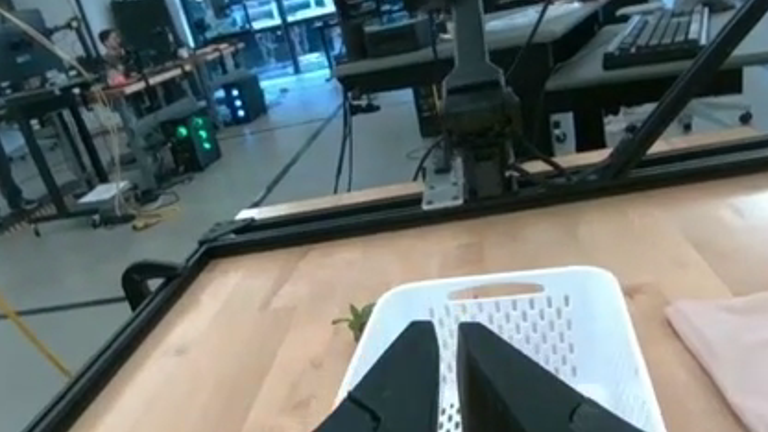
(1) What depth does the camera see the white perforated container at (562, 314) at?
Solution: 37.9 cm
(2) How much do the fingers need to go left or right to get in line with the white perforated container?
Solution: 9.4 cm right
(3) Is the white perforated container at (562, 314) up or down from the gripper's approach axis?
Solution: down
